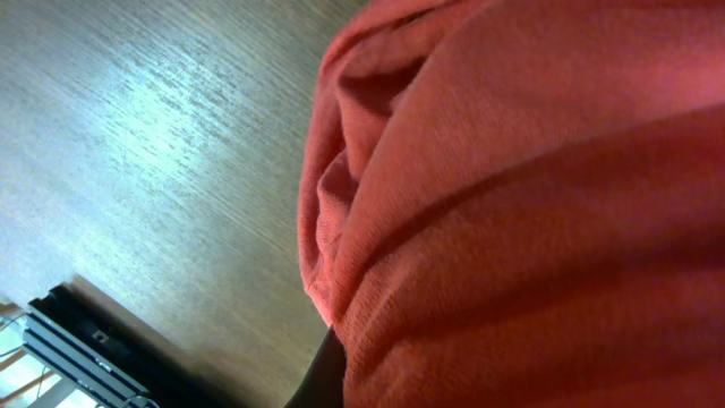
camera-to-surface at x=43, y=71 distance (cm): 18
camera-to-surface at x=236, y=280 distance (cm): 20
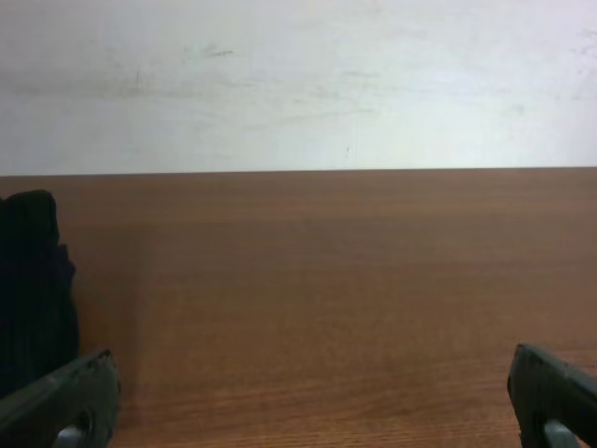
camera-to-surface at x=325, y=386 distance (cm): 29
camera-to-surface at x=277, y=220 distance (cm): 49
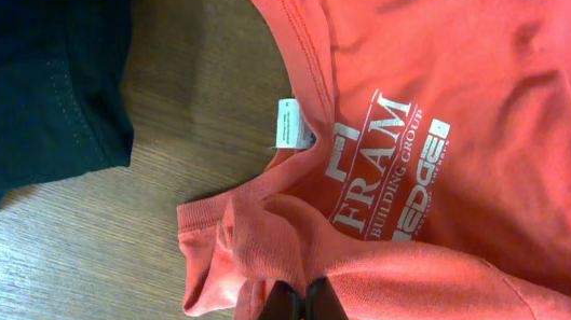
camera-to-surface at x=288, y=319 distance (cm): 7
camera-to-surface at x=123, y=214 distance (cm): 24
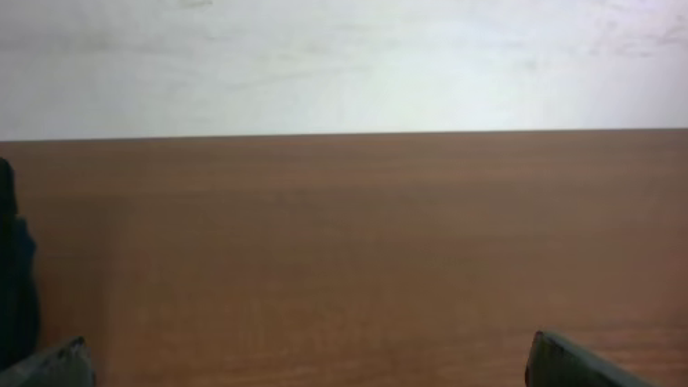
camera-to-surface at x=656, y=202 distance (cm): 53
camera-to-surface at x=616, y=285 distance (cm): 39
